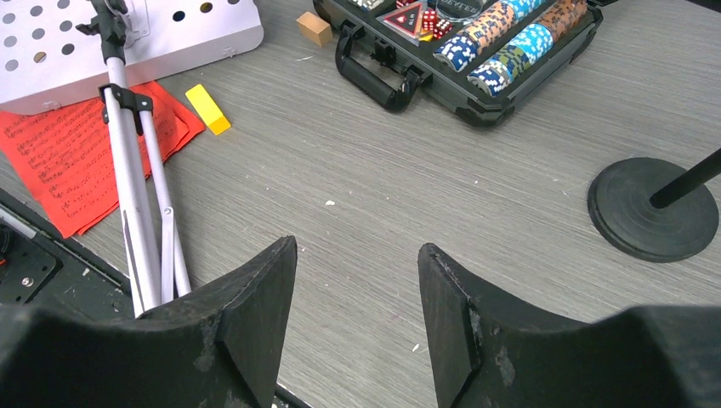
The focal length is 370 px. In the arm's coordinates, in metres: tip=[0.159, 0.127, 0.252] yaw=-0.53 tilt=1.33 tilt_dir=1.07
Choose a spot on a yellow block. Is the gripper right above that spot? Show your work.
Yellow block: pixel (213, 118)
Where the gripper would land: (394, 325)
Offset right in the image ≈ -0.225 m
Offset up in the image ≈ 0.260 m
Image right, in the arm's axes = (cos(yaw), sin(yaw)) = (cos(-0.53), sin(-0.53)) = (0.863, -0.506)
Image up, in the arm's axes = (-sin(yaw), cos(yaw)) = (0.506, 0.863)
Move = offset right × image right + offset up × image up = -0.225 × (0.863, -0.506) + 0.260 × (0.506, 0.863) = (-0.063, 0.338) m
Target = tip + move = (0.159, 0.127) + (-0.063, 0.338) = (0.096, 0.465) m
Distance to move = √((-0.063)² + 0.338²) = 0.344 m
Lined up (within 0.02 m)? 0.344 ≥ 0.02, so no
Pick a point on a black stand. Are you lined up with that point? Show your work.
Black stand: pixel (652, 203)
Where the gripper would land: (394, 325)
Offset right in the image ≈ 0.264 m
Offset up in the image ≈ 0.109 m
Image right, in the arm's axes = (cos(yaw), sin(yaw)) = (cos(-0.53), sin(-0.53)) = (0.863, -0.506)
Image up, in the arm's axes = (-sin(yaw), cos(yaw)) = (0.506, 0.863)
Move = offset right × image right + offset up × image up = 0.264 × (0.863, -0.506) + 0.109 × (0.506, 0.863) = (0.283, -0.040) m
Target = tip + move = (0.159, 0.127) + (0.283, -0.040) = (0.442, 0.087) m
Distance to move = √(0.283² + (-0.040)²) = 0.286 m
Lined up (within 0.02 m)? 0.286 ≥ 0.02, so no
